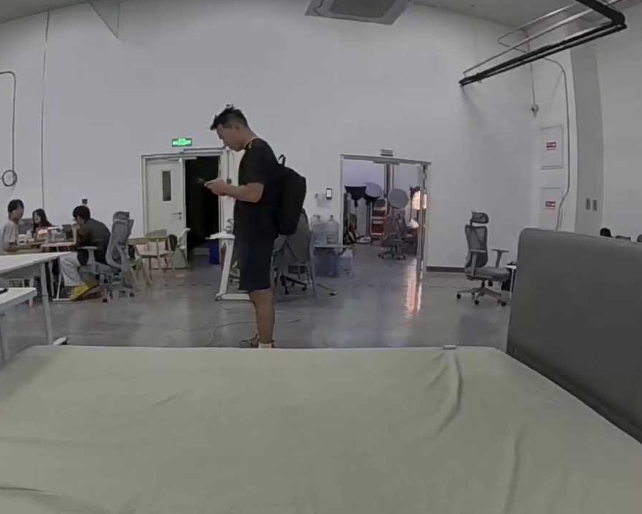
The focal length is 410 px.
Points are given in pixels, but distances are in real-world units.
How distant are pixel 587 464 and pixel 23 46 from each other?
9.284 meters

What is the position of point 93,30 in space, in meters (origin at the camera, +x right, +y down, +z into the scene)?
(-3.920, -4.436, 6.216)

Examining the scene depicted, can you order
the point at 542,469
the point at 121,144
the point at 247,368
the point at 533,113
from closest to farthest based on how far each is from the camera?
the point at 542,469
the point at 247,368
the point at 121,144
the point at 533,113

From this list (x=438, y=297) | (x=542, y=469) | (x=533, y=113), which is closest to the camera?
(x=542, y=469)

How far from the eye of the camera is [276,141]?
7.090 m

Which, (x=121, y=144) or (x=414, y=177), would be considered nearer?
(x=121, y=144)

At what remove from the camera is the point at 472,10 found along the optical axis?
7.024m

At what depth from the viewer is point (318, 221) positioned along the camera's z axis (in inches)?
273.65

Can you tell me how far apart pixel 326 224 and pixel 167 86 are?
368.9cm

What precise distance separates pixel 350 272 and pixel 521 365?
17.438ft

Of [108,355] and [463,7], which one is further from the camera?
[463,7]

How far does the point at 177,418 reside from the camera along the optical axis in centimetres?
92.7

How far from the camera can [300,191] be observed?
2587mm

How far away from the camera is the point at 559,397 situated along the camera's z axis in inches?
45.41

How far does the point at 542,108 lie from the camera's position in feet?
24.744

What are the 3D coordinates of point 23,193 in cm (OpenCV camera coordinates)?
(-540.0, -141.7, 629.5)

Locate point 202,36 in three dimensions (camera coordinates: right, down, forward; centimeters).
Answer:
(-192.4, -403.8, 662.5)

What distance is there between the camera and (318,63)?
7045 mm

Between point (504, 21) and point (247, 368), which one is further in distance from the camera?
point (504, 21)

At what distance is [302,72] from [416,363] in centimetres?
672.8

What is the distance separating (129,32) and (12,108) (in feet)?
8.621

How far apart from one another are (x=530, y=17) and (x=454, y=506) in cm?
895.3

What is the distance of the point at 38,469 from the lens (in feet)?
2.032
